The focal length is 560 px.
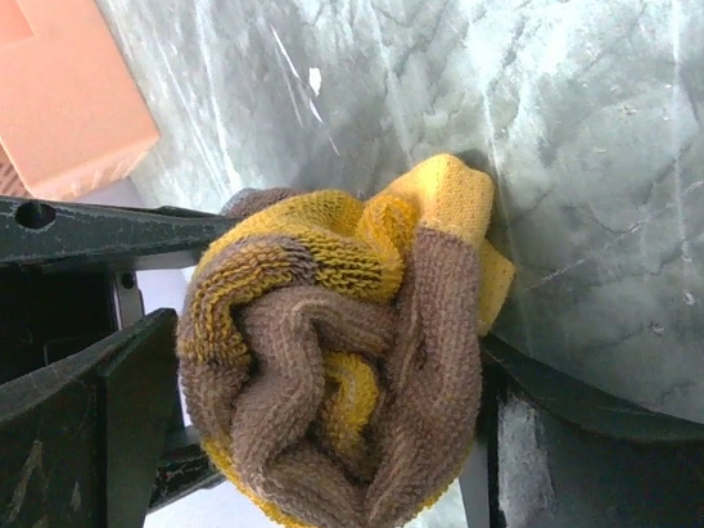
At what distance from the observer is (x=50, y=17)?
32.9cm

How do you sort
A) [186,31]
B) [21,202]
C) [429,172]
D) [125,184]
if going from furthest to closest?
1. [125,184]
2. [186,31]
3. [21,202]
4. [429,172]

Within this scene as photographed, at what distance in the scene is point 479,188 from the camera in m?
0.108

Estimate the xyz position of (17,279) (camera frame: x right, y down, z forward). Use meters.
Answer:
(-0.100, 0.005, 0.161)

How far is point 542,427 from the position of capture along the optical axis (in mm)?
80

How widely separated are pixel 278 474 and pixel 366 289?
0.035 metres

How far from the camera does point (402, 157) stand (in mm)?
135

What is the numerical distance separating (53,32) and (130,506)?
1.053 ft

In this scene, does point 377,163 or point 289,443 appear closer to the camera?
point 289,443

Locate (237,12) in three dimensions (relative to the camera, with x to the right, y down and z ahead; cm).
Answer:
(-3.7, -8.0, 17.4)

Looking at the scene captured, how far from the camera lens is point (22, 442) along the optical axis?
74 mm

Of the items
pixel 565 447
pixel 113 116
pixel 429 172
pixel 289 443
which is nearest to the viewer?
pixel 565 447

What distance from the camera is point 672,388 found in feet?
0.324

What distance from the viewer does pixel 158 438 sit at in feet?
0.427

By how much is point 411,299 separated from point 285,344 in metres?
0.024

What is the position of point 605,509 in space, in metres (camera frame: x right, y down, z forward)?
(0.028, 0.027, 0.062)

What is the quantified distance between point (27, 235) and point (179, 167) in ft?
0.752

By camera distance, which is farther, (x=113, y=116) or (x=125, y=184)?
(x=125, y=184)

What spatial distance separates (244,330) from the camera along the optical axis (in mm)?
97

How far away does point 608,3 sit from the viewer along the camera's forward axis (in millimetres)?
76

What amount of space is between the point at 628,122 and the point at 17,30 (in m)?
0.370

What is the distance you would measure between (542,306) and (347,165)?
0.071 m

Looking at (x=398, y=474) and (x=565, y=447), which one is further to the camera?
(x=398, y=474)
